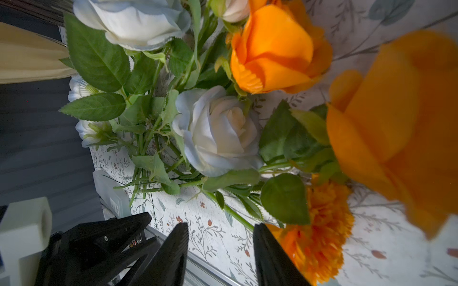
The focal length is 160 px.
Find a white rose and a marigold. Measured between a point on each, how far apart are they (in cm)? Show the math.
White rose: pixel (218, 134), depth: about 11.3 cm
Marigold: pixel (320, 238), depth: about 10.2 cm
Offset in the image plane: about 9.0 cm
Depth offset = 11.3 - 10.2 = 1.1 cm
Total distance = sqrt(offset in the image plane^2 + depth offset^2) = sqrt(9.0^2 + 1.1^2) = 9.1 cm
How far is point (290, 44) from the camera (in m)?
0.083
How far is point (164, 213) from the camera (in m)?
0.314
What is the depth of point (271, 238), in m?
0.073
